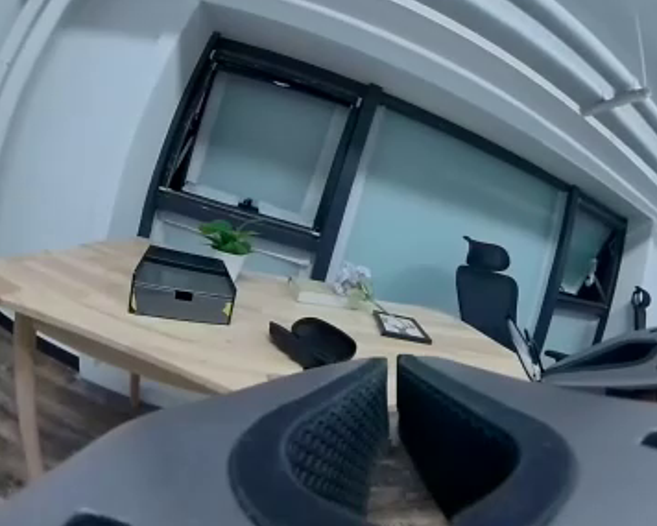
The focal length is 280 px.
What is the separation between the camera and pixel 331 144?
1.50 metres

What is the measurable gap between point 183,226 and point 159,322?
104.7 cm

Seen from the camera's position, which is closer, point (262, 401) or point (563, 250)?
point (262, 401)

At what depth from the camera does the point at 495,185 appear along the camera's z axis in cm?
156.1

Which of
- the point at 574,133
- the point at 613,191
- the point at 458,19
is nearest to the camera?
the point at 458,19

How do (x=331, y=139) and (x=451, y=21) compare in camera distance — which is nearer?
(x=451, y=21)

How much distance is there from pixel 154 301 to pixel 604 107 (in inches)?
77.16

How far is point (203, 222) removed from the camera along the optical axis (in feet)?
4.56

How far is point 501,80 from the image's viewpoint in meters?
1.08

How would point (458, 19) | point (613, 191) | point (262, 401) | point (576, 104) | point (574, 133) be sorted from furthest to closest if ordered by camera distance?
point (613, 191), point (574, 133), point (576, 104), point (458, 19), point (262, 401)

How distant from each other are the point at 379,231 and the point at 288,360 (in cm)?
114.7

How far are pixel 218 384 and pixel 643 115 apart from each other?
208.8 centimetres

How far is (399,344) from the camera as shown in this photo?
2.375 feet

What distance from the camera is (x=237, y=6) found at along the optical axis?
950 millimetres

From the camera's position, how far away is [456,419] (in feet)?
0.24

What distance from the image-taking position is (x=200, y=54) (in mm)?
1179

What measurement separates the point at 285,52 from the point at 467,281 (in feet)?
4.88

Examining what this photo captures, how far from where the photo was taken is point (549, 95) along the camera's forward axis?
41.19 inches

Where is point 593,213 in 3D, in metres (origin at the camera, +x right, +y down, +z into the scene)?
(2.219, -0.370, 1.665)

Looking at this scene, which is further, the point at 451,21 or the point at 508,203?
the point at 508,203

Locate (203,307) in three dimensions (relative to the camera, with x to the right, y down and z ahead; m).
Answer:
(-0.254, 0.092, 0.571)

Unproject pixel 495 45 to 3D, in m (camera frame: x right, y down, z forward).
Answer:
(0.717, -0.991, 0.877)

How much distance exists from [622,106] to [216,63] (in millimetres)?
2248
